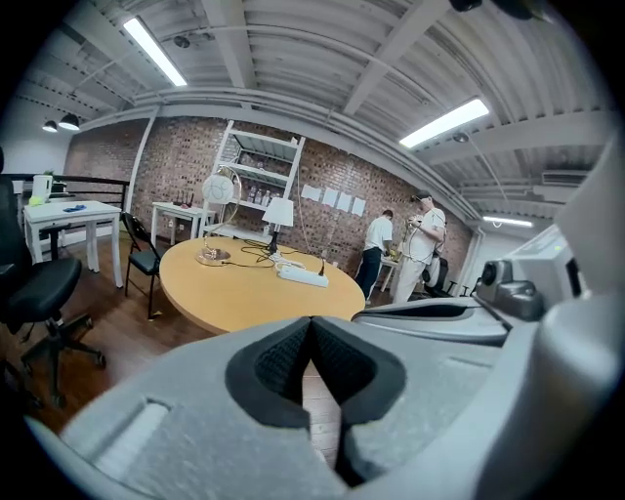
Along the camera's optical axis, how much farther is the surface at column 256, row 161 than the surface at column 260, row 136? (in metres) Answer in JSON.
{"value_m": 0.6}
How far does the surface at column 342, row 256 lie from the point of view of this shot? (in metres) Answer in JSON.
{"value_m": 2.7}
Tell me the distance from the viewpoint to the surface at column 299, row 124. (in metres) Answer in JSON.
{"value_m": 2.0}
